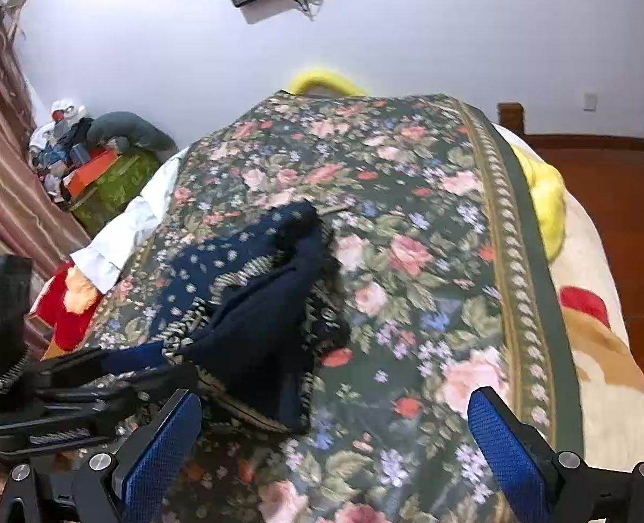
Distance of the spot at pixel (396, 74) from the lens in meters? Leave out the unit. -> 1.253
Depth reading at the spot at pixel (132, 332) in meters? Leave out the unit. -> 0.490
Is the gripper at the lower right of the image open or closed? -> Open
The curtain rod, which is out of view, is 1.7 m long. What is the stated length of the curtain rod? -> 1.7 m
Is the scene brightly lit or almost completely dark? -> Brightly lit
Looking at this photo, what's the depth of the navy patterned garment seen at (254, 308) in meters? Leave out the unit. -> 0.261
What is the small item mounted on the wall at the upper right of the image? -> A small pale rectangular wall plate
